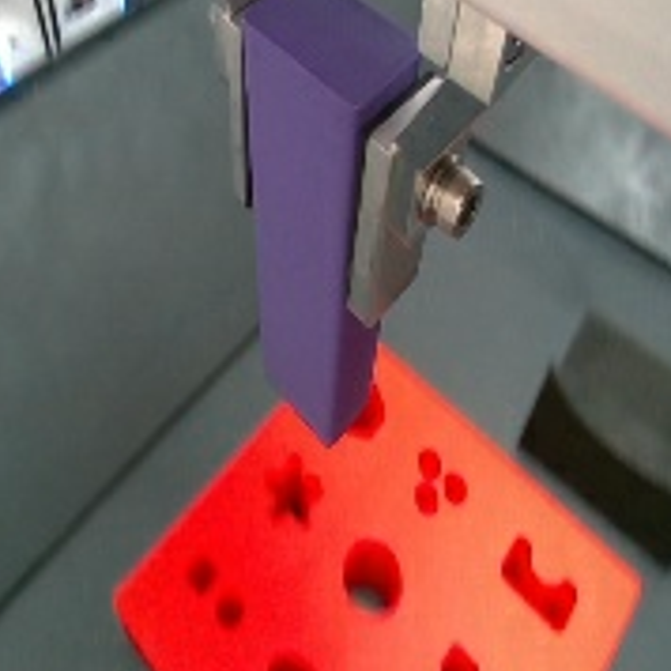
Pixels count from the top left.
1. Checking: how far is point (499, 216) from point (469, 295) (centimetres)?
9.4 cm
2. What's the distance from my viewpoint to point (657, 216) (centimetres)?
58.1 cm
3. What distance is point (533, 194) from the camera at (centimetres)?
62.8 cm
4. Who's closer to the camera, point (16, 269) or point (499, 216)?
Point (16, 269)
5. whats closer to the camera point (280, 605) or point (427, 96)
Point (427, 96)
